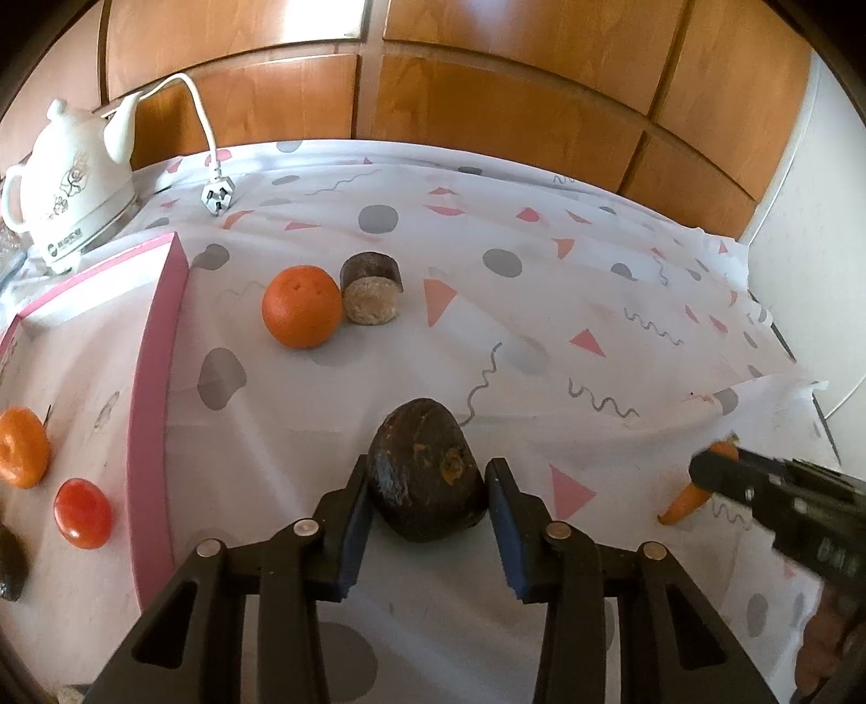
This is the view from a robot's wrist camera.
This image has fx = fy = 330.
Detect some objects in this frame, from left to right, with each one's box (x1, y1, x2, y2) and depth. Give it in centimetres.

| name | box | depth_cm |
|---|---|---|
| orange fruit | [261, 265, 343, 348] | 13.7 |
| brown mushroom | [340, 252, 403, 325] | 15.6 |

